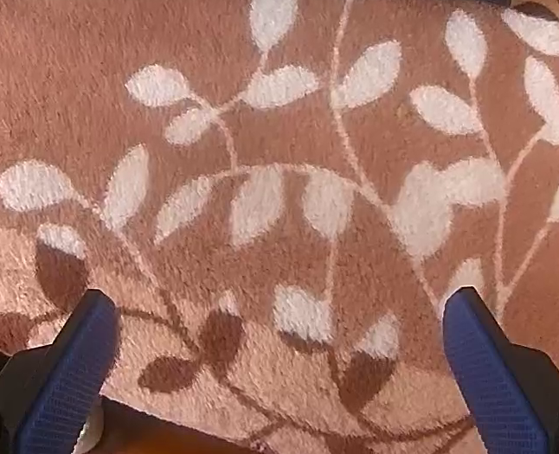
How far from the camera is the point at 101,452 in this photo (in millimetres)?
566

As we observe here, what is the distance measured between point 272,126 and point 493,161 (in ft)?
0.234

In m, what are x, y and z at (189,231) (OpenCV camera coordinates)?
(-0.027, 0.001, 0.158)

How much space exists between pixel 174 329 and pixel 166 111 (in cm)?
7.1

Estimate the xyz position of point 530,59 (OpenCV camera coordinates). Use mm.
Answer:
(89, -57, 166)

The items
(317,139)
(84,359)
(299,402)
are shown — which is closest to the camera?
(84,359)

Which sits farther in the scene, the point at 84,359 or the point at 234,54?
the point at 234,54

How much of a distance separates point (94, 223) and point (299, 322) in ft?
0.232

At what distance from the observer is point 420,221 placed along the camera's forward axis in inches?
6.05

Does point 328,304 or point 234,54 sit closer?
point 328,304

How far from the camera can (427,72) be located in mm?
167

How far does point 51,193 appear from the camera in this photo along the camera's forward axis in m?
0.166

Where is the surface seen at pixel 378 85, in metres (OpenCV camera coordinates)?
(0.032, -0.046, 0.166)

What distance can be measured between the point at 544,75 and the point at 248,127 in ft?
0.344

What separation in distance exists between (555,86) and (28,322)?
193 mm

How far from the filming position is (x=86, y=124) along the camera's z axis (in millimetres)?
171

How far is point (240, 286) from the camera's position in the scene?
0.500 ft

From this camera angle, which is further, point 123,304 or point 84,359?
point 123,304

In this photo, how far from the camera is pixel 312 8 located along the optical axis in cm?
17.6

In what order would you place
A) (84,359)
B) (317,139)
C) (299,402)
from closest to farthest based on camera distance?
(84,359) → (299,402) → (317,139)

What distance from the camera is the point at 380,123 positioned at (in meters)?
0.163

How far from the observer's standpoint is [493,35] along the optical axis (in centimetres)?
16.9

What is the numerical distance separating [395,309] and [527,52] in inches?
4.03
